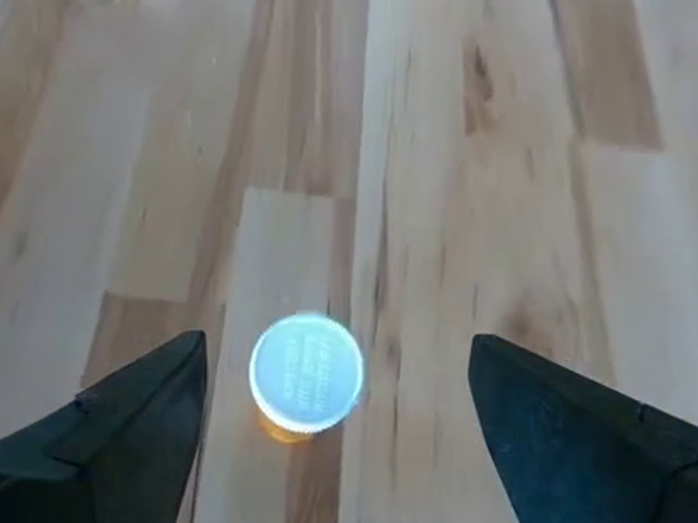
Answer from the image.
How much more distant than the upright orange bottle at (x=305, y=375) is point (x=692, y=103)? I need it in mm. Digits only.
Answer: 137
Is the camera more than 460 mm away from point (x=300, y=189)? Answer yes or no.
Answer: no
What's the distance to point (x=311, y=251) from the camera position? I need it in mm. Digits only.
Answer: 206
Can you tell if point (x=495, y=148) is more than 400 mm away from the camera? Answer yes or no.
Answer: no
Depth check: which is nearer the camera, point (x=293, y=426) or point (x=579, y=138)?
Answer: point (x=293, y=426)
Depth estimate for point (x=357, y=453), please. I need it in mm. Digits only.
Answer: 180
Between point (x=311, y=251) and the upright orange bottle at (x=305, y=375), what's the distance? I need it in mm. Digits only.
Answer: 86
